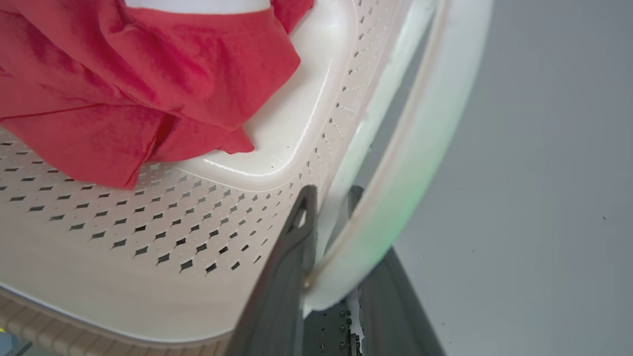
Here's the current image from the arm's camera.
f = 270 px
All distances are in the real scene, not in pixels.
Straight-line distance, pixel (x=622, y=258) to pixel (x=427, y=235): 29.0 centimetres.
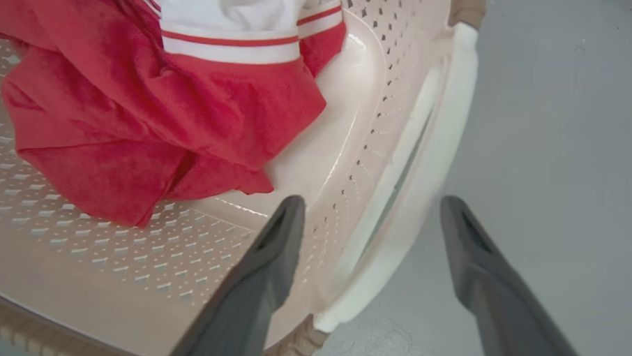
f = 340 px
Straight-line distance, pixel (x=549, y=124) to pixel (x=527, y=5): 9.2 centimetres.
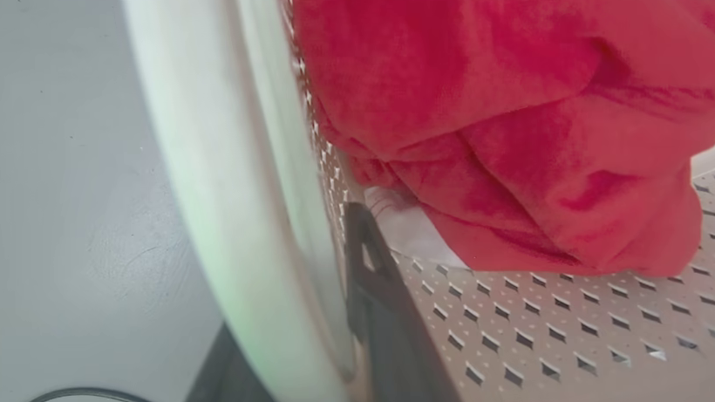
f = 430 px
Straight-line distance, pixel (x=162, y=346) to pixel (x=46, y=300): 11.4 centimetres.
